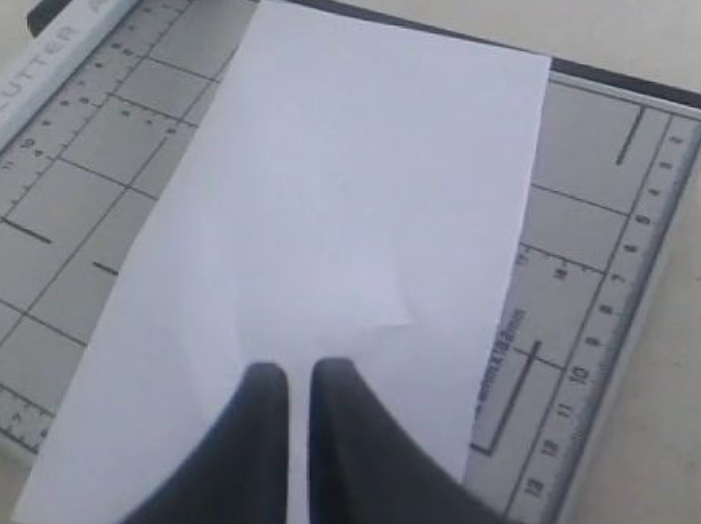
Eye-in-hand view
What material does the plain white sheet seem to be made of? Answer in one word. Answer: Paper
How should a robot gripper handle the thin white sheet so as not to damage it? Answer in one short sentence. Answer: Pinch it gently by an edge and lift slowly so it doesn't crease or tear.
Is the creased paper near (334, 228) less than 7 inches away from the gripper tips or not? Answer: Yes.
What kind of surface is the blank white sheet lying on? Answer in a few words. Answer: A grey board with ruler markings
